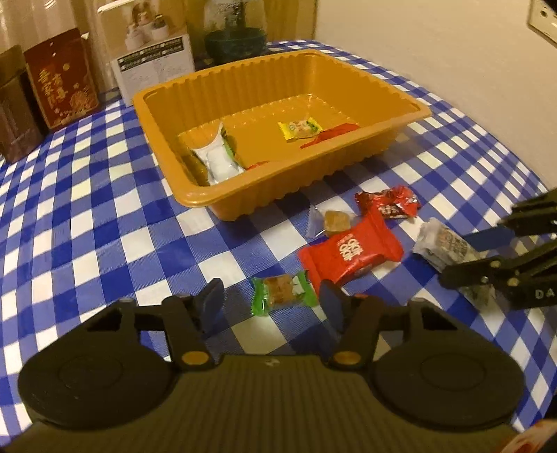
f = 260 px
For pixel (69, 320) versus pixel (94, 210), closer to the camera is pixel (69, 320).
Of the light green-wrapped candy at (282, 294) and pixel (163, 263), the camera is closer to the light green-wrapped candy at (282, 294).
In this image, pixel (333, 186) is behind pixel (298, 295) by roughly three inches.
